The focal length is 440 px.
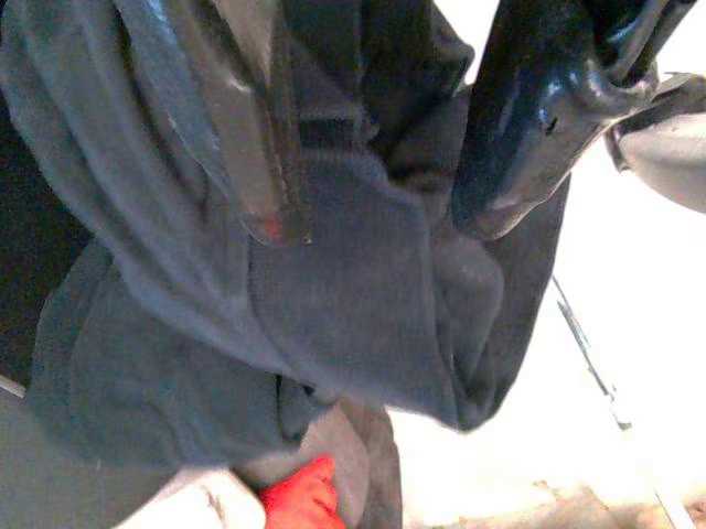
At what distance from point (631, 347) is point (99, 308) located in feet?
3.279

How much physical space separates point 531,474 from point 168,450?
1.075 m

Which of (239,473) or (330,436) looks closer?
(239,473)

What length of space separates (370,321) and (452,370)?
0.114ft

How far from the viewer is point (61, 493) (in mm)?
297

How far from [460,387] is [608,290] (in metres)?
0.853

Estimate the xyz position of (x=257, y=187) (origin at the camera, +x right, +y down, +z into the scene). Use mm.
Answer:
(-16, -14, 72)

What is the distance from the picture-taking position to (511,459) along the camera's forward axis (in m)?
1.070

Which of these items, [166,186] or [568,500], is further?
[568,500]

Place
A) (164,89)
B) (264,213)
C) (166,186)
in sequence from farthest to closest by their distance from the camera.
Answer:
(166,186) > (264,213) > (164,89)

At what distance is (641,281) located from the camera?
85.2 cm

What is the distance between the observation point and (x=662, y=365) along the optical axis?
922mm

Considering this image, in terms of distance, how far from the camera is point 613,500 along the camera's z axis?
3.601 ft

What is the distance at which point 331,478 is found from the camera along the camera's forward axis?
0.684m

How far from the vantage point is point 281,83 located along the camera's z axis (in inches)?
2.46

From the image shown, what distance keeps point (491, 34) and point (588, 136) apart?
2.3cm

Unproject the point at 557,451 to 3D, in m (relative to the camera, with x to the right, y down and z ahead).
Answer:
(0.489, 0.429, 1.044)

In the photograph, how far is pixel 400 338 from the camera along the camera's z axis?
0.145 metres

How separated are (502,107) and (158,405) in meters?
0.236

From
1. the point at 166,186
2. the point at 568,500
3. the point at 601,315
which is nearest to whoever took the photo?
the point at 166,186

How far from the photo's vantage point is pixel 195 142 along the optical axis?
0.065m

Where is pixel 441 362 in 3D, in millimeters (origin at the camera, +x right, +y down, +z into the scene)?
(29, 30, 147)

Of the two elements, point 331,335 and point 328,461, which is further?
point 328,461
